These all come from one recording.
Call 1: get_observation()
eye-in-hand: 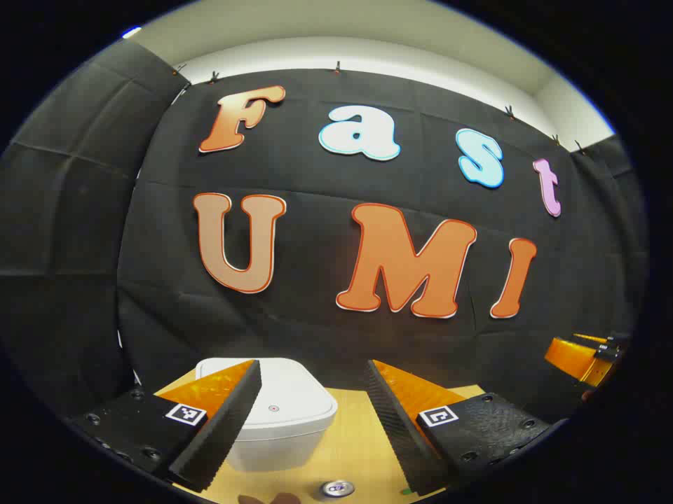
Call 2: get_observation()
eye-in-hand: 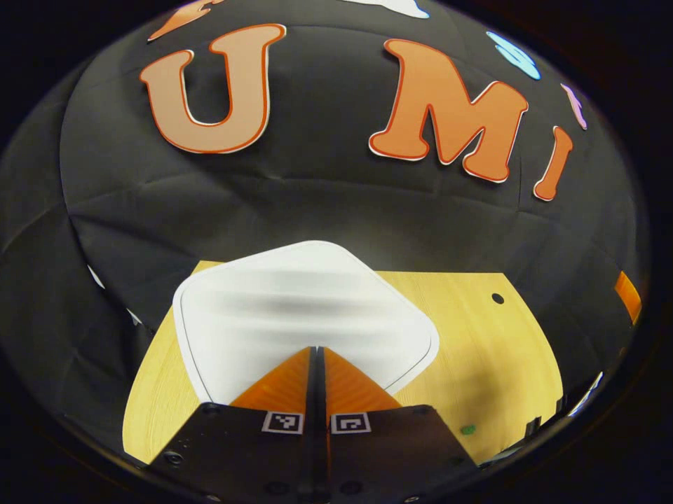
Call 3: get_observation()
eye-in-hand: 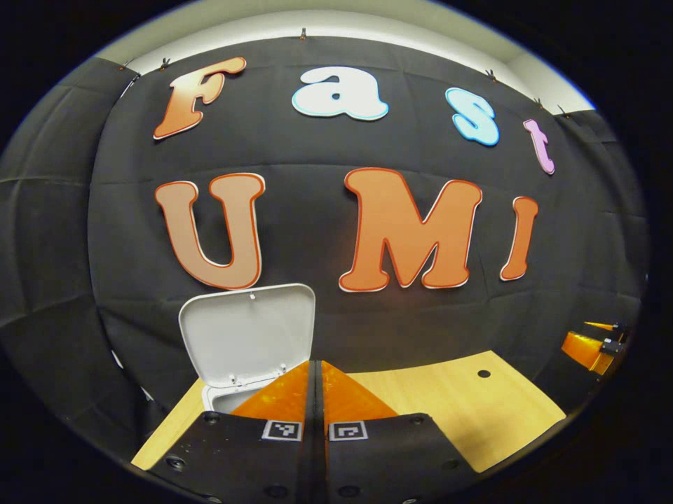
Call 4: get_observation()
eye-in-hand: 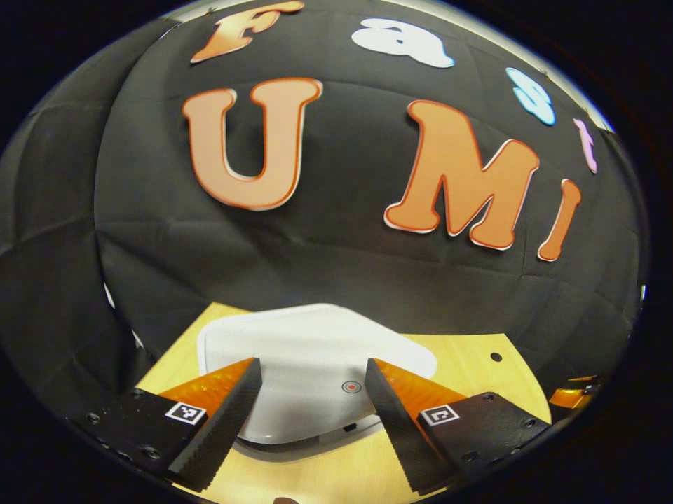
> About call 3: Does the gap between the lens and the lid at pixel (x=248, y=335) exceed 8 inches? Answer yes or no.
Yes
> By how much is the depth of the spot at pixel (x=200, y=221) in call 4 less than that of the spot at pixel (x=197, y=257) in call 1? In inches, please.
6.0
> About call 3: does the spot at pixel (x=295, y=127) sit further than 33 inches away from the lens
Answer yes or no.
No
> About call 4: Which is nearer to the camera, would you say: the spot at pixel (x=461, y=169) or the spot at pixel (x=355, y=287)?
spot at pixel (x=461, y=169)
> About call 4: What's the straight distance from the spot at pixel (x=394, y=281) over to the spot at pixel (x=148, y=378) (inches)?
28.7
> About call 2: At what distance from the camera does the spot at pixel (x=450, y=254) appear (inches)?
25.5
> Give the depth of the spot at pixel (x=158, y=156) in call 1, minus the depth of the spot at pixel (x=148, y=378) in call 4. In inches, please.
10.0
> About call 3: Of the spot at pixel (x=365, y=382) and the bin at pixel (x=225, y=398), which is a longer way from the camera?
spot at pixel (x=365, y=382)
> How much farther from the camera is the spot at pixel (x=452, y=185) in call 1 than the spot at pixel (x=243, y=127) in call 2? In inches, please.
11.2
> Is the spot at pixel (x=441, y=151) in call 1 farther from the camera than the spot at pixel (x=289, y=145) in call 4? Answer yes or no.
Yes
